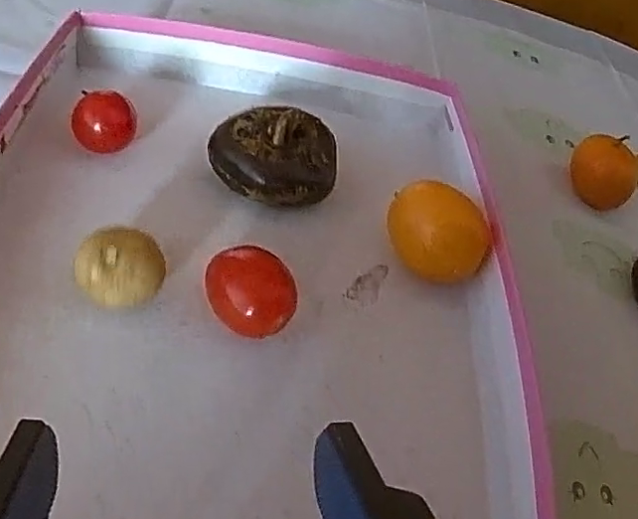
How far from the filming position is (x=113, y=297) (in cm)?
17.5

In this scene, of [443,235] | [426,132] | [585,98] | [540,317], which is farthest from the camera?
[585,98]

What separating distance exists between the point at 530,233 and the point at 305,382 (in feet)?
0.478

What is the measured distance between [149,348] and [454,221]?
11.3 centimetres

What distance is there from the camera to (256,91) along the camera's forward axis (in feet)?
0.935

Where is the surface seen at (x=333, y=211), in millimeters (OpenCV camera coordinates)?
(6, -19, 244)

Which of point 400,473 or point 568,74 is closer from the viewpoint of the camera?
point 400,473

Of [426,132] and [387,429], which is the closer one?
[387,429]

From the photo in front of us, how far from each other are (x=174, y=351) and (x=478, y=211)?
11.9 centimetres

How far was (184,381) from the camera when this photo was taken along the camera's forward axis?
0.585 feet

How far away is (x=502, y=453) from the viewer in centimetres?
18.1

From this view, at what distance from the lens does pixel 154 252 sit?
182mm

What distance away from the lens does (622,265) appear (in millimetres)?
282

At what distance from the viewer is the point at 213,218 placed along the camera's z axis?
0.736 feet

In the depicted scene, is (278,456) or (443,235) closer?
(278,456)

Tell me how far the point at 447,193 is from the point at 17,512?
18.0cm

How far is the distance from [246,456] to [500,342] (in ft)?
0.304

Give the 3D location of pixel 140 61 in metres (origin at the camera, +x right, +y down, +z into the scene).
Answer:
(-0.082, -0.096, 0.271)

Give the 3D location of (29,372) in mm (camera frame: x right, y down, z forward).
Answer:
(-85, 34, 165)

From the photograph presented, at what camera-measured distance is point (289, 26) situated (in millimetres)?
347

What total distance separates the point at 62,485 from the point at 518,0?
1.699 ft

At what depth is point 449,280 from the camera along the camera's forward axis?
0.721 ft

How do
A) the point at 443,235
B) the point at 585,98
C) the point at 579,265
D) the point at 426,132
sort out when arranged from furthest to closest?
the point at 585,98 → the point at 426,132 → the point at 579,265 → the point at 443,235
